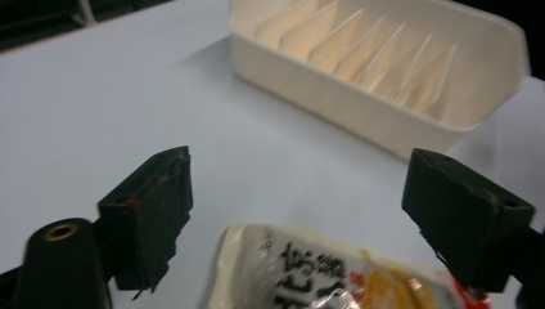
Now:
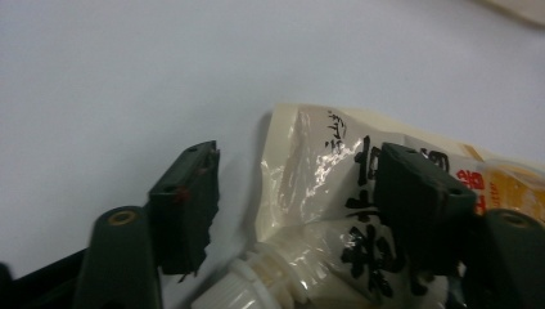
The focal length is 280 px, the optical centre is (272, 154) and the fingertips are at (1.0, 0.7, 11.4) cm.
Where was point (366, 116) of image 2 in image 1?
[291, 228]
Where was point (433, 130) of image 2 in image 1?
[340, 238]
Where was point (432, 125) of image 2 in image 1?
[340, 234]
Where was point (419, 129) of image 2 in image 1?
[331, 237]
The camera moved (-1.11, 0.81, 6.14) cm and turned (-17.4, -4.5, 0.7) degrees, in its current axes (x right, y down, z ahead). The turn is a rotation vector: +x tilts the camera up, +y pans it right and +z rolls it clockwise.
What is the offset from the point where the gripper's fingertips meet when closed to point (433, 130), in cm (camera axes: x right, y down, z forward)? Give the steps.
Same point in image 1: (340, 238)
Lens distortion: small
With the camera's turn undone = (340, 238) rotated by (17.4, 4.5, -0.7) degrees = (361, 150)
Parallax in x = 361 - 433 = -72 px
Pixels from centre = 361 - 272 = 89 px
Depth = (focal length · move right - pixels from centre · move ahead) / parallax = (280 · (-1.11) - 89 · 6.14) / (-72) = (-310.8 - 546.46) / (-72) = -857.26 / (-72) = 11.9 cm
Right of the camera = (x - centre x) · depth / focal length = (433 - 272) · 11.9 / 280 = 6.8 cm
Down from the camera = (y - centre y) · depth / focal length = (130 - 154) · 11.9 / 280 = -1.0 cm
From the fingertips = (right, down, depth) - fingertips = (6.8, -1.0, 11.9) - (1.0, 0.7, 11.4) = (5.8, -1.7, 0.5) cm
Would the fingertips close on that exact spot? no
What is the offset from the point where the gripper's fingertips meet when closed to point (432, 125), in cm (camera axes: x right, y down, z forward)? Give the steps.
Same point in image 1: (340, 234)
Lens distortion: small
With the camera's turn undone = (340, 234) rotated by (17.4, 4.5, -0.7) degrees = (361, 147)
Parallax in x = 361 - 432 = -71 px
Pixels from centre = 361 - 272 = 89 px
Depth = (focal length · move right - pixels from centre · move ahead) / parallax = (280 · (-1.11) - 89 · 6.14) / (-71) = (-310.8 - 546.46) / (-71) = -857.26 / (-71) = 12.1 cm
Right of the camera = (x - centre x) · depth / focal length = (432 - 272) · 12.1 / 280 = 6.9 cm
Down from the camera = (y - centre y) · depth / focal length = (125 - 154) · 12.1 / 280 = -1.3 cm
From the fingertips = (right, down, depth) - fingertips = (6.9, -1.3, 12.1) - (1.0, 0.7, 11.4) = (5.9, -2.0, 0.7) cm
Would the fingertips close on that exact spot? no
